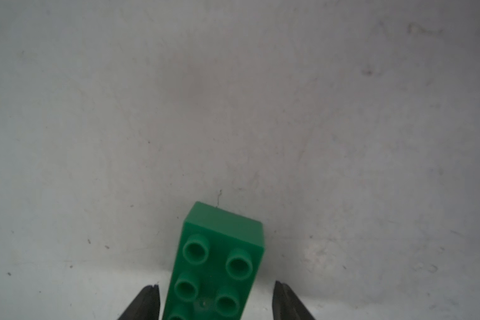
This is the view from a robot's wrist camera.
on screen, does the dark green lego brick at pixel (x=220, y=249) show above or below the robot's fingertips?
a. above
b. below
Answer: a. above
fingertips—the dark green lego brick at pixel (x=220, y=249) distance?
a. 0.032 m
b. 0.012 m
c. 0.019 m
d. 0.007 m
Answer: a. 0.032 m
